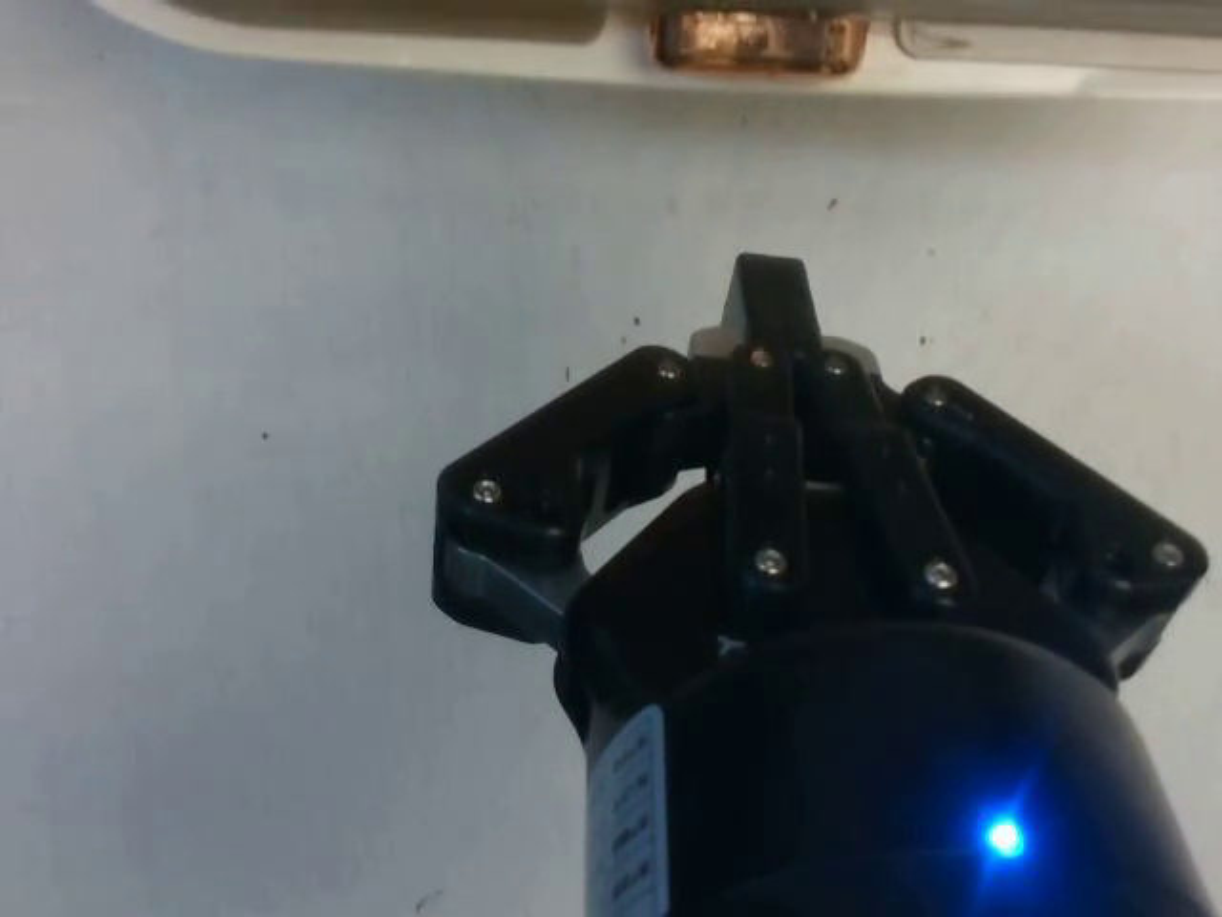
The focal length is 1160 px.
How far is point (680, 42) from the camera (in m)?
0.233
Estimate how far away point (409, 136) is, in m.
0.393
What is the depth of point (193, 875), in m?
0.517
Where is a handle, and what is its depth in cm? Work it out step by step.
Position in the image: (760, 39)
Opposite edges: (655, 39), (863, 46)
Size in the image = √((863 - 655)² + (46 - 39)²) = 208 px
Real size ≈ 4.3 cm
Depth = focal length · real size / size in the image = 1160 · 4.3 / 208 = 24.0 cm
